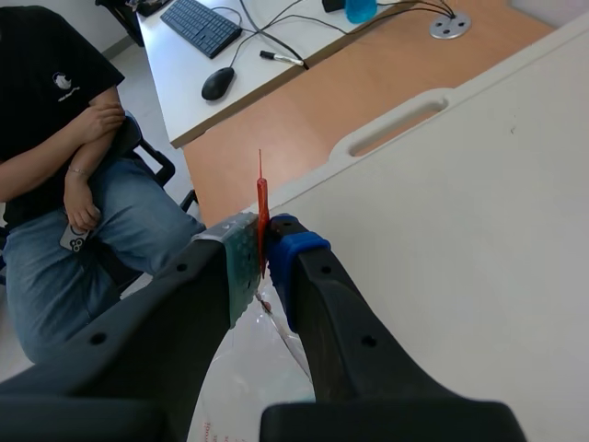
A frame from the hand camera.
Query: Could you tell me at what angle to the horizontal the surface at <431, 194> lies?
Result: 1 deg.
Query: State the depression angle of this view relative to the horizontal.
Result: 55 deg.
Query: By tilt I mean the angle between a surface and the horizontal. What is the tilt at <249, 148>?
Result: 0 deg.
